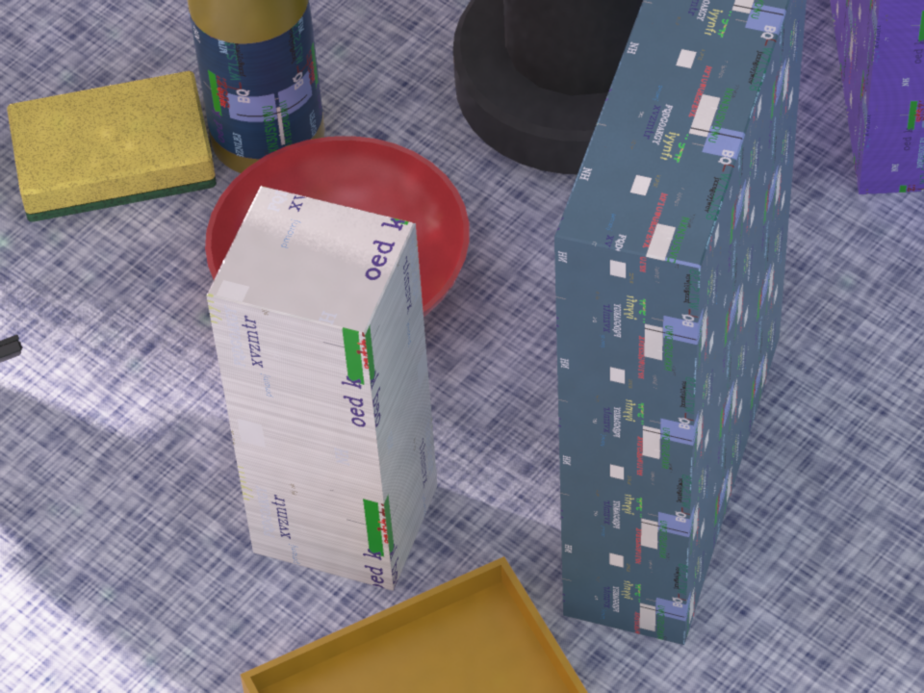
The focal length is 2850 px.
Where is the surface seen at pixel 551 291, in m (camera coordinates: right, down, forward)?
(0.047, -0.029, 1.480)

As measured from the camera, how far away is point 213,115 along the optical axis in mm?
1512

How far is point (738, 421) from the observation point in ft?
4.464

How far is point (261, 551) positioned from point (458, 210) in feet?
0.703

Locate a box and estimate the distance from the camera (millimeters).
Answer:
(671, 301), 1141 millimeters

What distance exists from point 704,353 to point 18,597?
389 mm

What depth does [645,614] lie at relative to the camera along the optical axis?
133.6 cm

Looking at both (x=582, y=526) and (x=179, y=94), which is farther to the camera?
(x=179, y=94)

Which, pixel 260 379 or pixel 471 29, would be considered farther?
pixel 471 29

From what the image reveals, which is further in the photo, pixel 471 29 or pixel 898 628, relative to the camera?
pixel 471 29

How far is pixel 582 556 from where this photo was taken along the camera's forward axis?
131.3 centimetres

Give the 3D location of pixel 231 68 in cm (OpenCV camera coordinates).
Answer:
(-11.9, -14.3, 146.8)

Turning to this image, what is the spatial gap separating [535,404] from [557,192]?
140 millimetres

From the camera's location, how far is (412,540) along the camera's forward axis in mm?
1385

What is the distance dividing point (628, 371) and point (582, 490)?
0.325 ft

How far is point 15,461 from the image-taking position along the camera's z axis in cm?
142.8

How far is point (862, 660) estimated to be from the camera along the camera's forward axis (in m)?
1.339

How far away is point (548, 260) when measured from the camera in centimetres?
149.2
